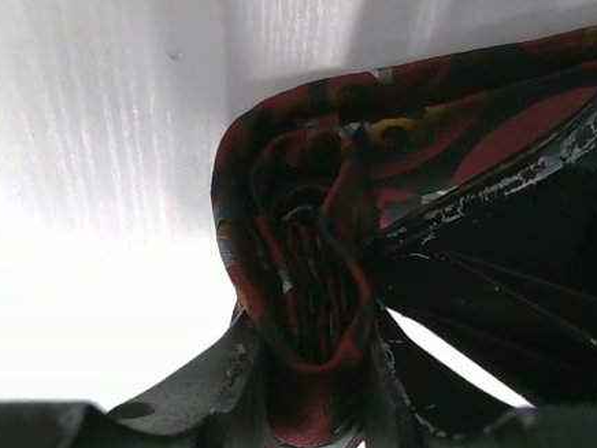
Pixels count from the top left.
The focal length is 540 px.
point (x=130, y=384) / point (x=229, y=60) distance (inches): 6.2
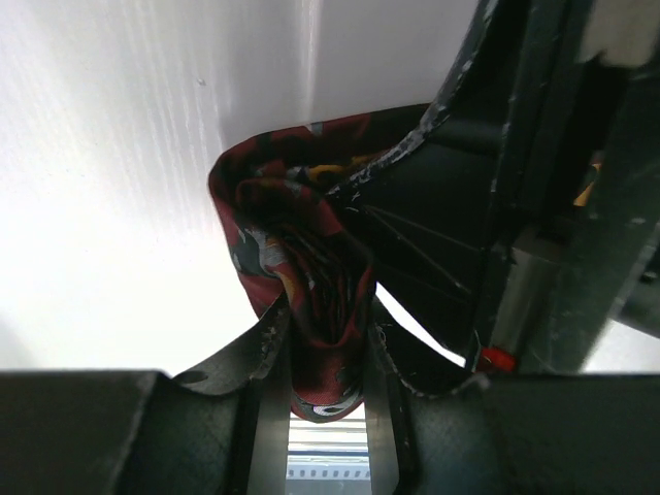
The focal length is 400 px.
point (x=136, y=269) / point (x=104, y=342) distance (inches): 3.0
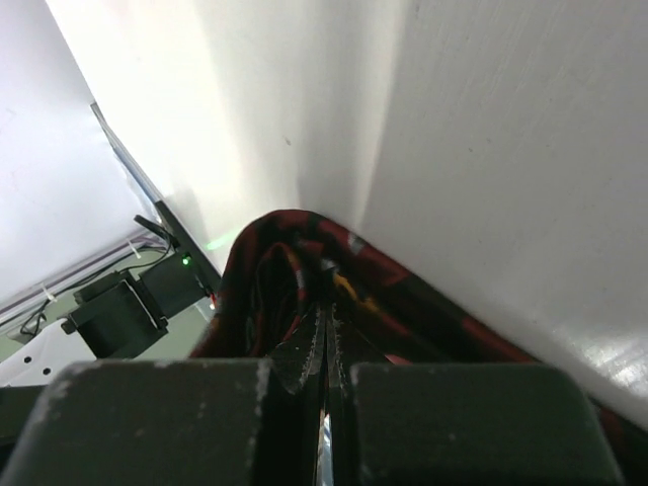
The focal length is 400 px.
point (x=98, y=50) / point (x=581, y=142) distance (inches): 14.6
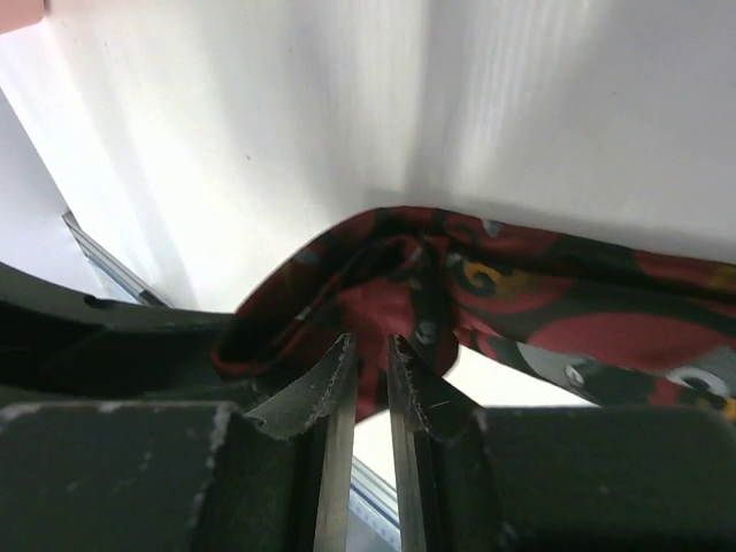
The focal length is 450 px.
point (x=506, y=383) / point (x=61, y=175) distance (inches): 21.2
